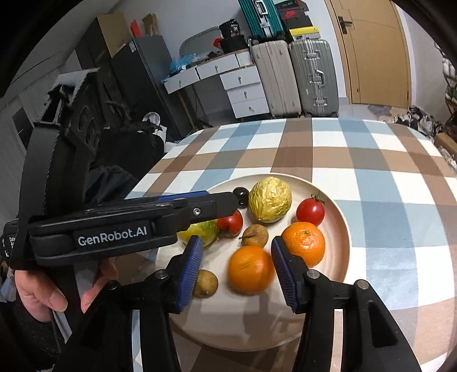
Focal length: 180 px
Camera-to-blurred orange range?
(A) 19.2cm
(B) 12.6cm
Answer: B
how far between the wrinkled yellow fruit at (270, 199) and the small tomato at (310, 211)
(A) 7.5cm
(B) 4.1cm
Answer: B
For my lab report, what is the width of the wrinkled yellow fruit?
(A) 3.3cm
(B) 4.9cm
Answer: B
